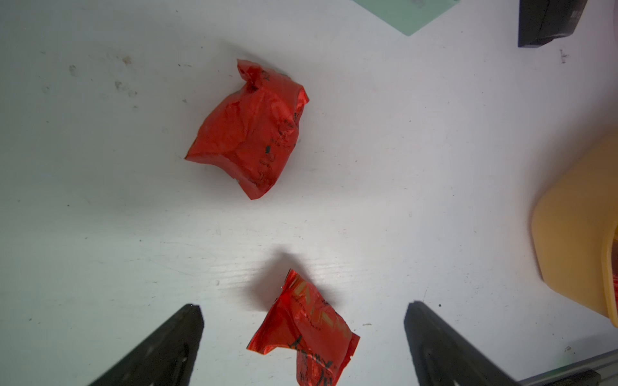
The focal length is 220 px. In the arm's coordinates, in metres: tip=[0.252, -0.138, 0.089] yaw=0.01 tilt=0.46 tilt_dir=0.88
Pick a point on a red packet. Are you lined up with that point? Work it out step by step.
Red packet: pixel (303, 325)
Spot straight below the gripper: (275, 246)
Offset right in the image ~ 0.011 m
Offset up in the image ~ -0.038 m
Image right, in the arm's axes = (cos(yaw), sin(yaw)) = (cos(0.01), sin(0.01)) = (1.000, 0.010)
Image up, in the arm's axes = (-sin(yaw), cos(yaw)) = (-0.010, 1.000)
Move = offset right * image right + offset up * image up = 0.011 * (1.000, 0.010) + (-0.038) * (-0.010, 1.000) = (0.011, -0.038) m
Target = tip + move = (0.252, -0.138) + (0.011, -0.038) = (0.263, -0.176) m
Distance to move = sqrt(0.011**2 + (-0.038)**2) = 0.040 m
Lined up (within 0.02 m)? 0.040 >= 0.02, so no
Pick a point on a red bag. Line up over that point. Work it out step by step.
Red bag: pixel (248, 134)
Spot straight below the gripper: (275, 246)
Offset right in the image ~ -0.020 m
Offset up in the image ~ 0.077 m
Image right, in the arm's axes = (cos(yaw), sin(yaw)) = (cos(0.01), sin(0.01)) = (1.000, 0.010)
Image up, in the arm's axes = (-sin(yaw), cos(yaw)) = (-0.010, 1.000)
Move = offset right * image right + offset up * image up = -0.020 * (1.000, 0.010) + 0.077 * (-0.010, 1.000) = (-0.021, 0.077) m
Target = tip + move = (0.252, -0.138) + (-0.021, 0.077) = (0.231, -0.061) m
Distance to move = sqrt((-0.021)**2 + 0.077**2) = 0.080 m
Lined up before the move (within 0.02 m)? 0.080 >= 0.02, so no
